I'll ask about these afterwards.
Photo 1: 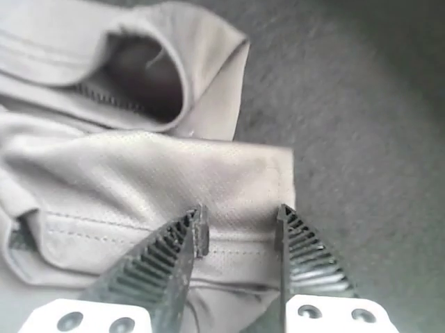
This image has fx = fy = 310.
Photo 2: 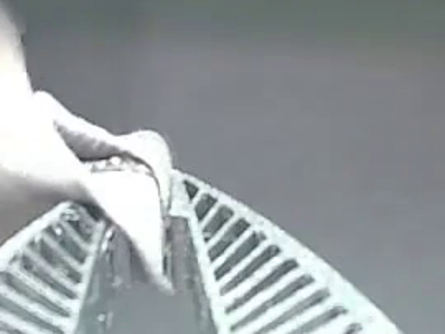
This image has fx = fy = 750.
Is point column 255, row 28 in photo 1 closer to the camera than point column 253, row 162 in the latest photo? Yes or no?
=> Yes
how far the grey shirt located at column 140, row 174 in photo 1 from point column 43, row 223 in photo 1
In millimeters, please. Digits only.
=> 43
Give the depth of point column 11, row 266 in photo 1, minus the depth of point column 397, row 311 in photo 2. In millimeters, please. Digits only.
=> -192
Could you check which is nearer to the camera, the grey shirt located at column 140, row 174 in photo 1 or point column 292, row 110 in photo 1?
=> grey shirt located at column 140, row 174 in photo 1
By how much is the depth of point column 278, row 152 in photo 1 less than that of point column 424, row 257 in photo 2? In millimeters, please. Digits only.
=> 185
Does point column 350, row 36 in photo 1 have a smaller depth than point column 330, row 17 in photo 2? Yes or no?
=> Yes
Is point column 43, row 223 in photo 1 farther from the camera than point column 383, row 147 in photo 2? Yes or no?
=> No
